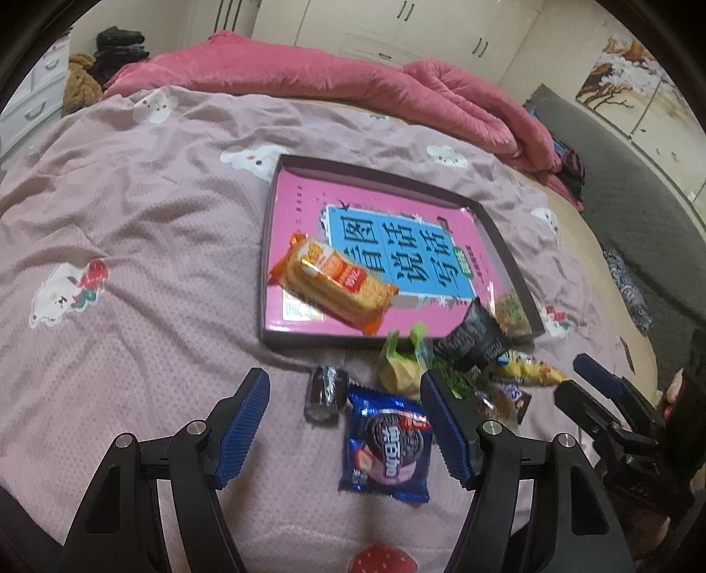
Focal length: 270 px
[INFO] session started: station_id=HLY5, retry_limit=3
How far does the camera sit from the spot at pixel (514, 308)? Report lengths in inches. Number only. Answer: 9.9
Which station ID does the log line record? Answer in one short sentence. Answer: The station ID is HLY5.
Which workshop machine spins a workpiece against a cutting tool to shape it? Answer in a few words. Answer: A lathe
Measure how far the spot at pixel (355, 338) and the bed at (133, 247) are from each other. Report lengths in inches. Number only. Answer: 8.4
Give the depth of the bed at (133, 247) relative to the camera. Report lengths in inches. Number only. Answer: 7.4
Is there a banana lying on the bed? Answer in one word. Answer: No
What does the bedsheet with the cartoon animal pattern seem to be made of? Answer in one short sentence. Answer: It seems to be made of soft woven fabric.
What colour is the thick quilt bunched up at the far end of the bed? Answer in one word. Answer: Pink
